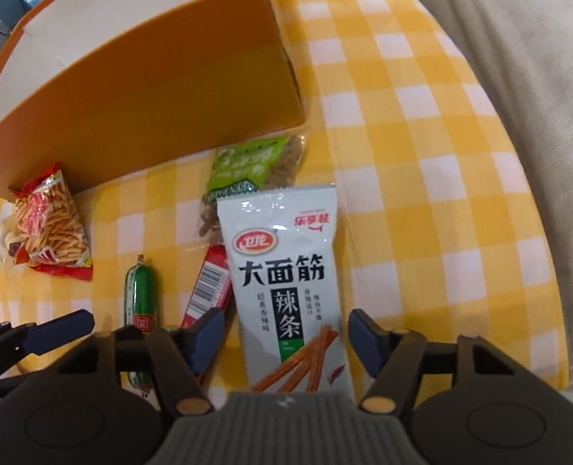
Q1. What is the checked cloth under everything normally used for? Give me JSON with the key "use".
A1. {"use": "covering a table or other surface"}

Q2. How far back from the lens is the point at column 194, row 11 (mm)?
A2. Around 109 millimeters.

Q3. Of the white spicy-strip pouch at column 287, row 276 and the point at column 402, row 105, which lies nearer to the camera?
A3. The white spicy-strip pouch at column 287, row 276.

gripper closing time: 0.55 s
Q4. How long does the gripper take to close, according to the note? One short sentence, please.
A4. The gripper takes 0.55 s to close.

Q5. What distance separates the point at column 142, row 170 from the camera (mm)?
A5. Around 230 millimeters.

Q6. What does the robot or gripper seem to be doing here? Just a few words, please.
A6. reaching to grasp a packet

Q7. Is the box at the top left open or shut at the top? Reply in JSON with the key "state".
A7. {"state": "open"}

